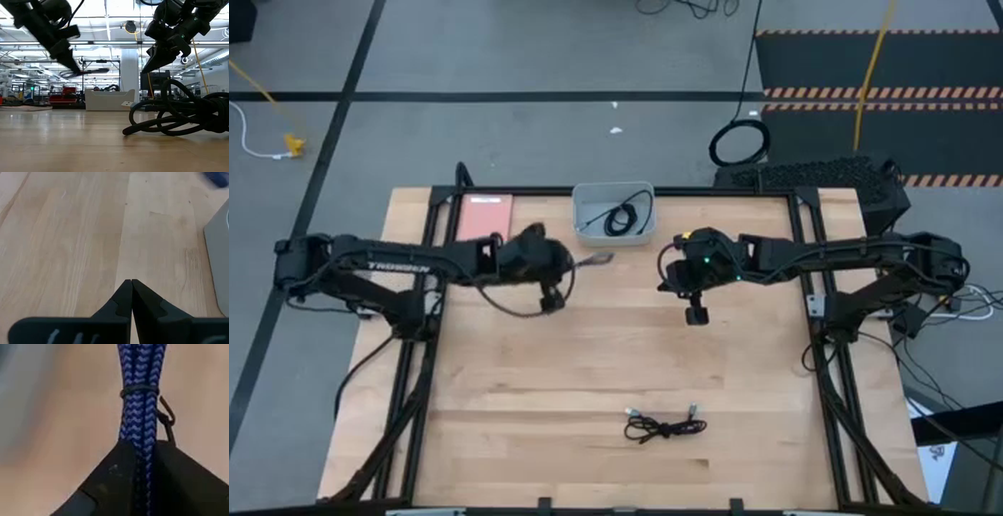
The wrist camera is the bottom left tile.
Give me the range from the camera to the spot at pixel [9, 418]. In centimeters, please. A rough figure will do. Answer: About 24 cm.
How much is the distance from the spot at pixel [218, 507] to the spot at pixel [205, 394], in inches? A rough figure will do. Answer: About 7 in.
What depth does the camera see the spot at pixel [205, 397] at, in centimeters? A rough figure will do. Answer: About 24 cm.
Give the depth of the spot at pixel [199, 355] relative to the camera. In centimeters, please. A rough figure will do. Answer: About 25 cm.
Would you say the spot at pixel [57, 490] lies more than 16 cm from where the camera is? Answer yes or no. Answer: Yes.
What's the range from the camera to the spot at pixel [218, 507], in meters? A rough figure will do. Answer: About 0.07 m.
